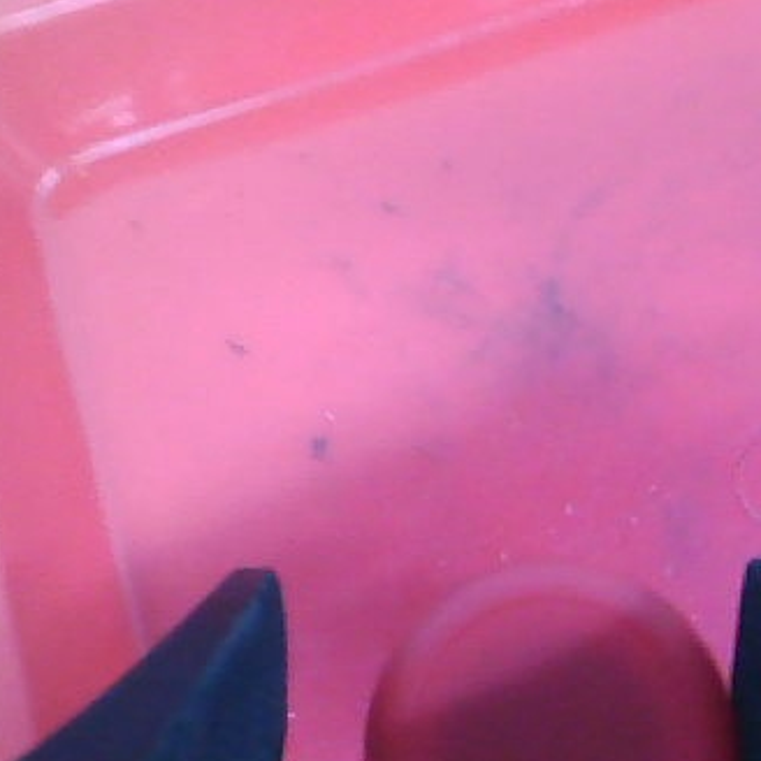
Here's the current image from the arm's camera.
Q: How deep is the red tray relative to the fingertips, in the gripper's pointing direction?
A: 125 millimeters
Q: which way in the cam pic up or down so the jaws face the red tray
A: up
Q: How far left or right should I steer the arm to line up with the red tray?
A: 21 millimeters to the left
